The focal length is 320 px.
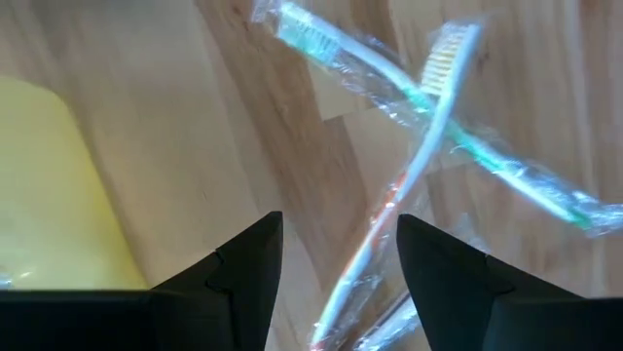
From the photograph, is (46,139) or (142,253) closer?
(46,139)

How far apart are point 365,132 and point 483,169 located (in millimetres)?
65

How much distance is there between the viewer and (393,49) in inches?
5.89

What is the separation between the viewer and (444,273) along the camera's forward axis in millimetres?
75

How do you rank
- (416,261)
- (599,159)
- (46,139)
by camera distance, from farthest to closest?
(599,159)
(46,139)
(416,261)

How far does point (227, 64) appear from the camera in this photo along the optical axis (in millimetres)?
148

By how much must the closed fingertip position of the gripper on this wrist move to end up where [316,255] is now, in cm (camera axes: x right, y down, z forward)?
(-0.8, 2.2, 5.8)

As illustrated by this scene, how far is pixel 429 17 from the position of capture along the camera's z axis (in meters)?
0.147

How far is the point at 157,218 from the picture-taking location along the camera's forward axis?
16.0 centimetres

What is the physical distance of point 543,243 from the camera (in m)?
0.170

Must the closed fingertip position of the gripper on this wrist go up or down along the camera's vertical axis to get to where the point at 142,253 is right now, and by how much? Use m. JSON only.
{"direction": "down", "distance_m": 0.020}

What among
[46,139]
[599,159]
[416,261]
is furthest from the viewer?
[599,159]

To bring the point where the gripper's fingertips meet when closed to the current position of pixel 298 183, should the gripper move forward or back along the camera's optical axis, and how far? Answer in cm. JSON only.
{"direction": "forward", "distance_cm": 5.0}

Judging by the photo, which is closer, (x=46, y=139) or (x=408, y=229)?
(x=408, y=229)

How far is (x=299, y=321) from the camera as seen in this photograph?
17.4 cm

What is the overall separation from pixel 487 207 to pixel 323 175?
3.48 inches

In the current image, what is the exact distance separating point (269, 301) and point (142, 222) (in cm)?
10.6

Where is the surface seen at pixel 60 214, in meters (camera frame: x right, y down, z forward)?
(-0.120, 0.017, 0.148)

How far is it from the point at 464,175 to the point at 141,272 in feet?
0.578

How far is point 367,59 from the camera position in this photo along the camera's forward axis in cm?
15.0

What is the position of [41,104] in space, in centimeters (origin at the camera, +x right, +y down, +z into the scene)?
(-11.8, -3.2, 13.5)

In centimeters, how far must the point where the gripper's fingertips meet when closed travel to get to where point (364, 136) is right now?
6.4

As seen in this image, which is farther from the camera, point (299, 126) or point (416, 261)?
point (299, 126)

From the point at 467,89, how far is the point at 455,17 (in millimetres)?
34

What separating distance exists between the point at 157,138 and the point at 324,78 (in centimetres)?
8.7

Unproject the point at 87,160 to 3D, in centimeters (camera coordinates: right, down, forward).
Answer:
(-10.8, -0.8, 14.9)

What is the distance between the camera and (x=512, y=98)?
0.156 metres
